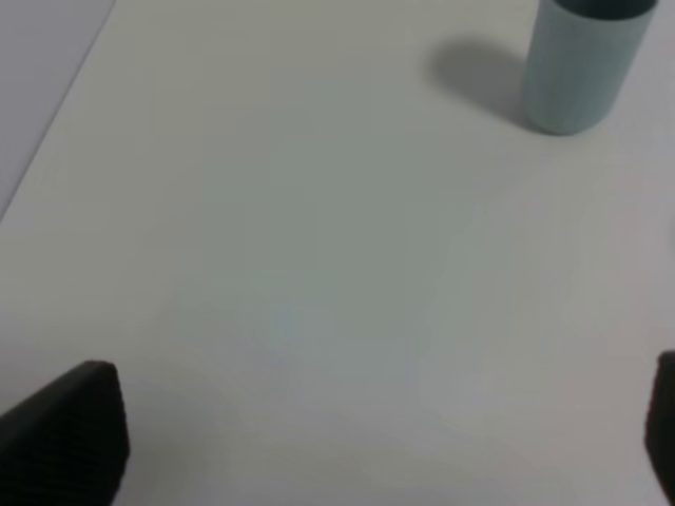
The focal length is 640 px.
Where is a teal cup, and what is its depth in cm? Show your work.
Position in the image: (580, 63)
Endpoints: (530, 49), (627, 73)
Size in pixels = √((627 − 530)² + (73 − 49)²) = 100 px
True size ≈ 5.8 cm
Depth = focal length × true size ÷ size in pixels = 640 × 5.8 ÷ 100 = 37.1 cm
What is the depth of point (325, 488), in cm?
30.1
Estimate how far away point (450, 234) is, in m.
0.388
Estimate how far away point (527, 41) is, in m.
0.484
